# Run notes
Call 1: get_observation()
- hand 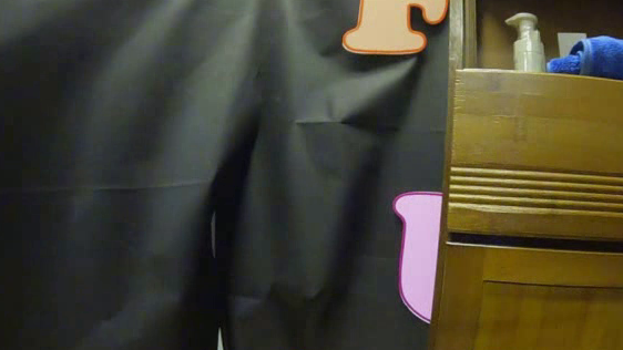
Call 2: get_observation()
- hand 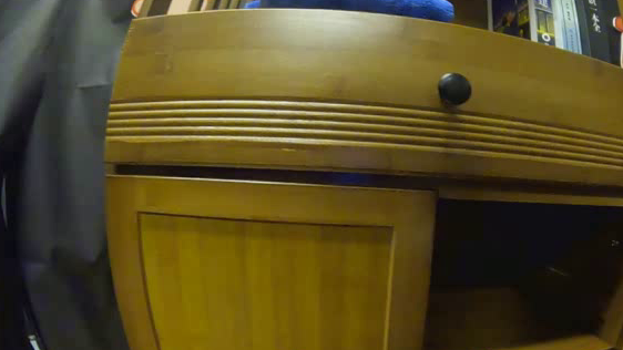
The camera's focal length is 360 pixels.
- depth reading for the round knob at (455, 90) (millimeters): 238
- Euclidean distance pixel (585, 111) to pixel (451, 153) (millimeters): 145
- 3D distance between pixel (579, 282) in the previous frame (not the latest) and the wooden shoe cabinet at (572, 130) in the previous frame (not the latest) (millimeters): 138
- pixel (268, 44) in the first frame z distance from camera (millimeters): 676
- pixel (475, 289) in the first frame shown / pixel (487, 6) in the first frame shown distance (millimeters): 648
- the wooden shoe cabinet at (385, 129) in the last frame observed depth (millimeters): 257
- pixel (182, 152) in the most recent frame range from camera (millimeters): 264
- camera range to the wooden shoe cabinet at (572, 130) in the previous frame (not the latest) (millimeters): 213
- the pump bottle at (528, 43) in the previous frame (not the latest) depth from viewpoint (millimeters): 415
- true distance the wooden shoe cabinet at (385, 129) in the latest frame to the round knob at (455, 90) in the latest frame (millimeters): 62
